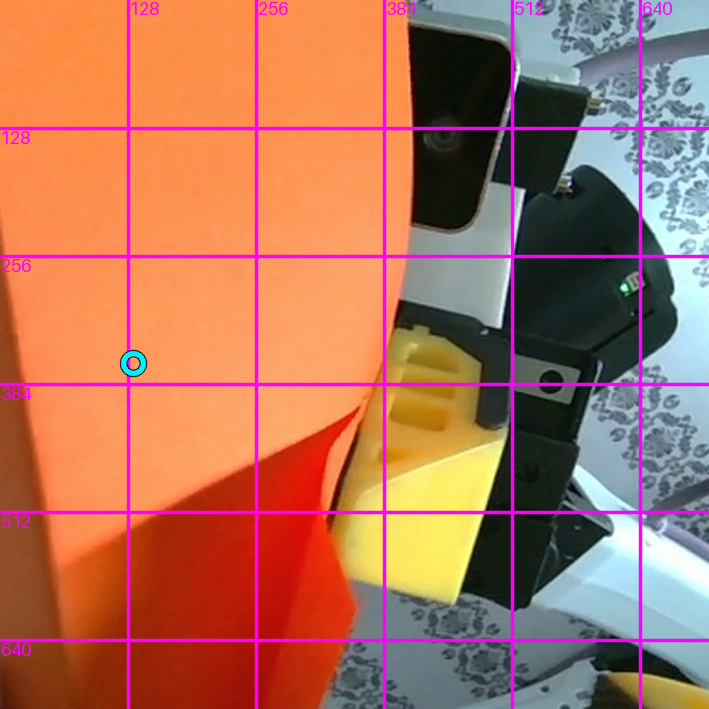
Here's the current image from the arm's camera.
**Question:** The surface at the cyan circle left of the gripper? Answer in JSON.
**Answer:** {"estimate": true}

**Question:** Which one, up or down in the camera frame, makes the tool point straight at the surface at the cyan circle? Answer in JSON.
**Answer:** {"estimate": "up"}

